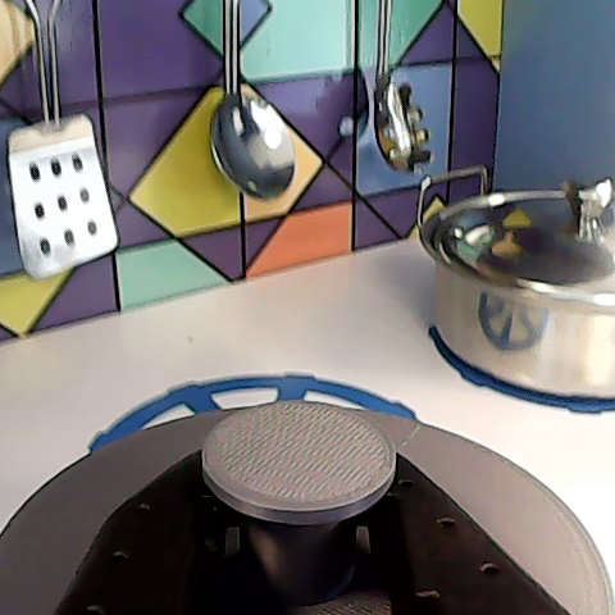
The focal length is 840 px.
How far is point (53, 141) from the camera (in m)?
0.27
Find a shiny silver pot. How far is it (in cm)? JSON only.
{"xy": [546, 295], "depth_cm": 22.4}
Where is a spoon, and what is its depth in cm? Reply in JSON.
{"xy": [253, 147], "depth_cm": 28.2}
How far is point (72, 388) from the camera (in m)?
0.26
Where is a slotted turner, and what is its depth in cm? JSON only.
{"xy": [64, 221], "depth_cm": 27.0}
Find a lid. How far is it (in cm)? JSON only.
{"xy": [586, 244], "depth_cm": 24.8}
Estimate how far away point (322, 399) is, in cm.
24.5
